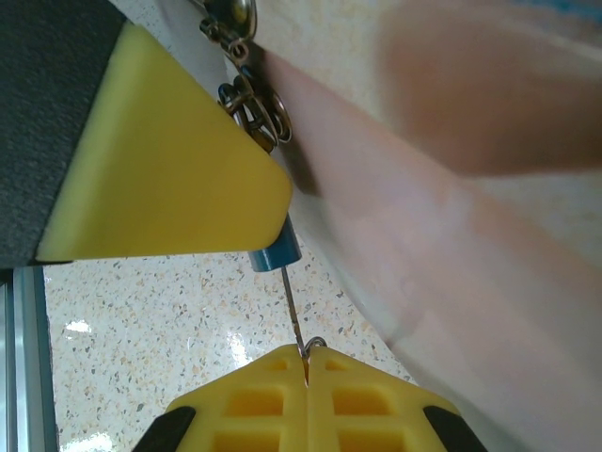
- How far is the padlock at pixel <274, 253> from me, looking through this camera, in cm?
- I'd say 8.2 centimeters.
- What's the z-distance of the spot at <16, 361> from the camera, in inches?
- About 10.4 inches from the camera.
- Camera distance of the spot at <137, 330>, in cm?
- 22.8 centimeters, roughly.
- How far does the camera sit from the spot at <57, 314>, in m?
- Roughly 0.264 meters from the viewpoint.
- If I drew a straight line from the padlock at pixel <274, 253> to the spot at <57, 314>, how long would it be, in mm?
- ~256 millimeters
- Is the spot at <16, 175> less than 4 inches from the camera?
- Yes.
